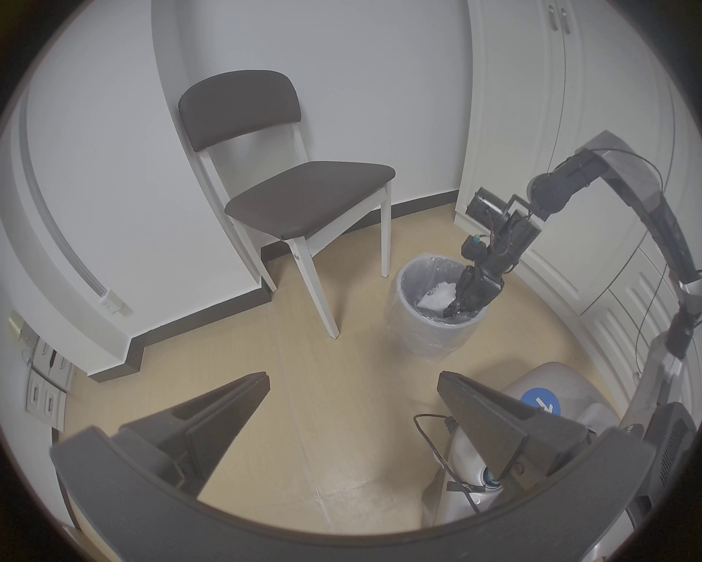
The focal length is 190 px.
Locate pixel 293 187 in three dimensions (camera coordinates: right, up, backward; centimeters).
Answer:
(-14.4, 23.6, -43.7)

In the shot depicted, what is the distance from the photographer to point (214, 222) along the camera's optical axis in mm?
480

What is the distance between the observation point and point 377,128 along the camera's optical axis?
2.313 ft

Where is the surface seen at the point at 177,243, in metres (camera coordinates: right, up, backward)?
(-0.545, 0.120, -0.463)

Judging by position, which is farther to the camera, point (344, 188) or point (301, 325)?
point (301, 325)

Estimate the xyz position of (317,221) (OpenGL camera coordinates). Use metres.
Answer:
(-0.058, 0.106, -0.323)

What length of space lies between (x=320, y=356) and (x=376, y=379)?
0.20 metres

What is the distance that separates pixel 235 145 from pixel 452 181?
1208 millimetres

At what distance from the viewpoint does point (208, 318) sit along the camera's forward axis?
0.69 m

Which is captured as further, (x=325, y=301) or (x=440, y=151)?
(x=440, y=151)

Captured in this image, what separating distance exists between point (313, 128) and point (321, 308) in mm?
702

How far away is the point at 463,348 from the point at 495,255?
40.2 centimetres

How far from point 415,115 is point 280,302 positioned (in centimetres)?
107.0

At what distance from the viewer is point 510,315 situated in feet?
1.94

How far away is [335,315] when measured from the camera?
2.262 feet

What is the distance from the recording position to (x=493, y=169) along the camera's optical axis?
618 mm

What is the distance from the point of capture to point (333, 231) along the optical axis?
40.4 centimetres

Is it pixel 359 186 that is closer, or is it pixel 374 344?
pixel 359 186

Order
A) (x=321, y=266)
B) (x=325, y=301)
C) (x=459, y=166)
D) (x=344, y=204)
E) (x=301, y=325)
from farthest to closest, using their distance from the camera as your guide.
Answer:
(x=459, y=166), (x=321, y=266), (x=301, y=325), (x=325, y=301), (x=344, y=204)

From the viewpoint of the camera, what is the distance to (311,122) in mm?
605

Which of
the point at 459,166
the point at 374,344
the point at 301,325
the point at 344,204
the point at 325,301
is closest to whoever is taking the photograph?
the point at 344,204

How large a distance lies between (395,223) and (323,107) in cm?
69.3

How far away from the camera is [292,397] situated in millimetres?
508
